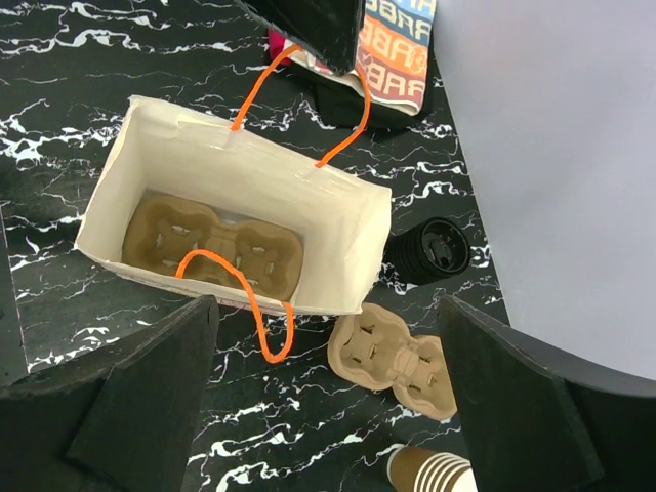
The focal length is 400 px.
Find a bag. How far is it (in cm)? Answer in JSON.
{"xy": [171, 149], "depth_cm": 36.0}
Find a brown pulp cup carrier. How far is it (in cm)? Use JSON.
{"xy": [374, 353], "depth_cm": 57.7}
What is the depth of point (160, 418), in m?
0.098
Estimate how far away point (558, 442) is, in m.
0.072
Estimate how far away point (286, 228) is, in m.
0.527
